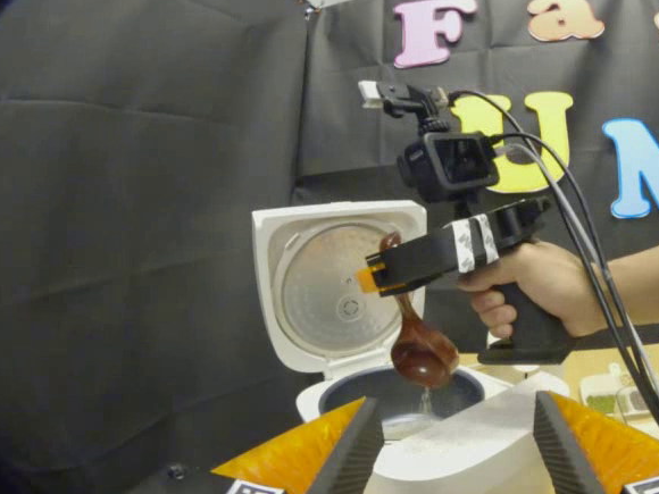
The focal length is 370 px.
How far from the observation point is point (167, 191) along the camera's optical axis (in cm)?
85.5

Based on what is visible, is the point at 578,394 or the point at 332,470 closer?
the point at 332,470

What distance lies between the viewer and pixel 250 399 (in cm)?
96.8

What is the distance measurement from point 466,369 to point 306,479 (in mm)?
470

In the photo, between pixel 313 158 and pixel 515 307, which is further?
pixel 313 158

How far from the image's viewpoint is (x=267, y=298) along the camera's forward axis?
46.4 cm

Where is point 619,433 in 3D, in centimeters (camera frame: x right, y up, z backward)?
(8.9, -7.4, -7.7)

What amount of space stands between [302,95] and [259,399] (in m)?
1.11

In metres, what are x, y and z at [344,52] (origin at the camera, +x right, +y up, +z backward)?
(-0.002, 0.759, -1.107)

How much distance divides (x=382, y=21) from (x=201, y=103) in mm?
694

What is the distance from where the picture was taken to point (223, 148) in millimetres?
975

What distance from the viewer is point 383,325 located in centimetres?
56.9

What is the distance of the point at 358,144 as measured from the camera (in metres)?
1.07

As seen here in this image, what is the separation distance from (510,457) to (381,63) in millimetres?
1205

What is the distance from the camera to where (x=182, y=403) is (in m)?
0.81

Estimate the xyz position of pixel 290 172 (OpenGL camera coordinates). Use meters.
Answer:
(-0.137, 0.269, -1.155)

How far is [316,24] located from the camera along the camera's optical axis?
1.17 m

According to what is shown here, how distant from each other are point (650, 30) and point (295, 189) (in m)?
1.33

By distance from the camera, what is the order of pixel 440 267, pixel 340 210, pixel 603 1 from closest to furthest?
pixel 440 267 → pixel 340 210 → pixel 603 1

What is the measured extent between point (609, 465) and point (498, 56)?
116.1cm

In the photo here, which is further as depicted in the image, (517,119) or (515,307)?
(517,119)

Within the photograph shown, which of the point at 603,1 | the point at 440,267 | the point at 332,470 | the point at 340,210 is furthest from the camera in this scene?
the point at 603,1

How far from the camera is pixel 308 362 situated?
530 millimetres
